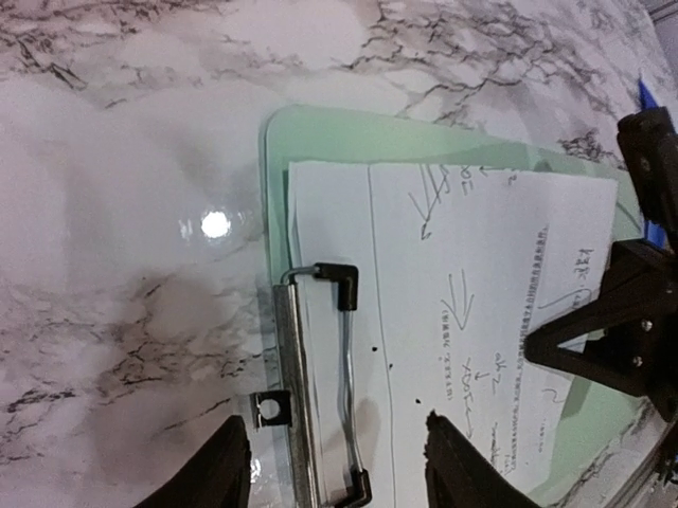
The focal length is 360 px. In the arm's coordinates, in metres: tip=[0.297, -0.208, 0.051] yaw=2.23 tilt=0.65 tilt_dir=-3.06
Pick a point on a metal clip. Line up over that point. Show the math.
Metal clip: at (349, 360)
Where the gripper would land: (309, 409)
Offset right in the image ≈ 0.016 m
Offset up in the image ≈ 0.016 m
Image right, in the arm's axes = (cos(yaw), sin(yaw)) = (cos(2.23), sin(2.23)) = (-0.612, 0.790)
Image up, in the arm's axes = (-sin(yaw), cos(yaw)) = (-0.790, -0.612)
Move = offset right × image right + offset up × image up = 0.016 × (-0.612, 0.790) + 0.016 × (-0.790, -0.612) = (-0.022, 0.003) m
Goal = tip + move = (0.297, -0.208) + (-0.022, 0.003) = (0.275, -0.205) m
Length of the move = √((-0.022)² + 0.003²) = 0.022 m
Already lined up (within 0.02 m)? 0.022 ≥ 0.02, so no
